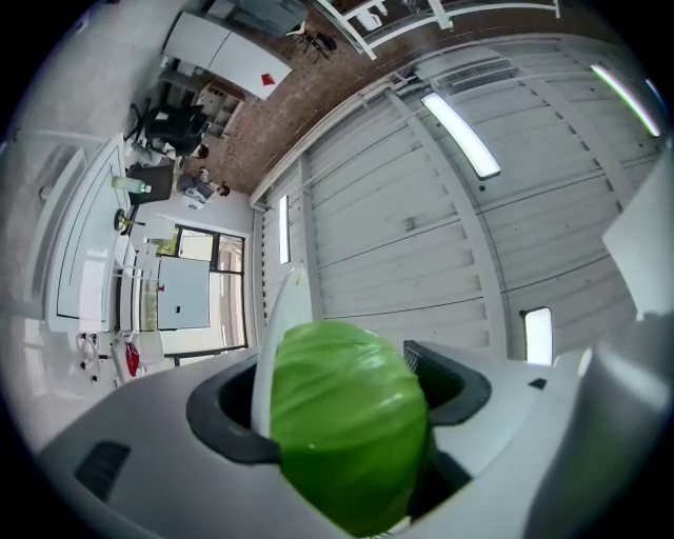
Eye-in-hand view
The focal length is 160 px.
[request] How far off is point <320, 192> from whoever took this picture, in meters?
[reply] 2.471 m
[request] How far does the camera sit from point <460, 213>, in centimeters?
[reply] 124.1 cm
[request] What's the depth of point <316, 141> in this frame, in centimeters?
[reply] 278.3 cm
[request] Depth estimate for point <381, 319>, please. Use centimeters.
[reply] 163.8 cm
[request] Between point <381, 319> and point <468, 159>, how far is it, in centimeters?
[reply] 193.4 cm
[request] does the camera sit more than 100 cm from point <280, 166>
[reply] Yep
